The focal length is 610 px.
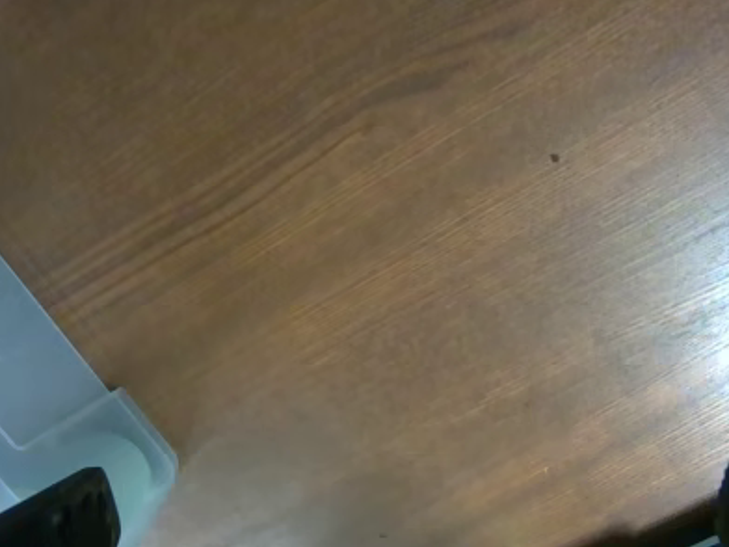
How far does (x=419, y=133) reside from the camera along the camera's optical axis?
34.3cm

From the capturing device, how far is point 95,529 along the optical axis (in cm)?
9.4

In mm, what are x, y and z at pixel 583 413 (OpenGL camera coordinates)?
(137, -88, -369)

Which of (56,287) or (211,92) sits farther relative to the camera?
(56,287)

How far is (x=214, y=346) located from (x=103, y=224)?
0.101 m

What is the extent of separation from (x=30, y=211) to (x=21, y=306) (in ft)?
0.205

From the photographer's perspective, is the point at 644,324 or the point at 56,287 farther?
the point at 56,287

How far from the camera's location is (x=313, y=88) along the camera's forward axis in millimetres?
345

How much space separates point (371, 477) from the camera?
1.306 ft

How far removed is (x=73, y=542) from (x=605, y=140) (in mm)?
321

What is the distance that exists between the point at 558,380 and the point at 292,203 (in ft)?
0.640

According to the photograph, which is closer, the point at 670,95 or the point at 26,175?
the point at 670,95

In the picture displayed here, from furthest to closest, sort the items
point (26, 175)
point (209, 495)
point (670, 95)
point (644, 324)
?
point (209, 495) → point (26, 175) → point (644, 324) → point (670, 95)

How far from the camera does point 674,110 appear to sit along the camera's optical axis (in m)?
0.323

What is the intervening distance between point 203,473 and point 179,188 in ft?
0.626

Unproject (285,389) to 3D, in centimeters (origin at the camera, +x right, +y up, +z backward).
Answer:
(-5.0, -7.5, -39.1)

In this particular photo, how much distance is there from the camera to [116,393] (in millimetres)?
404

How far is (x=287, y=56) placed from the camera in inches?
13.53

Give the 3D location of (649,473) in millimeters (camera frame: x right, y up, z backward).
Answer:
(183, -128, -373)

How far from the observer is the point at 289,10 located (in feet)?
1.108

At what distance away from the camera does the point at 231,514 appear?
16.46 inches

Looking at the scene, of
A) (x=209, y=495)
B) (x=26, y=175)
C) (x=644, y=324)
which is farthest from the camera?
(x=209, y=495)

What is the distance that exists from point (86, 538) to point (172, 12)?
32.2 cm
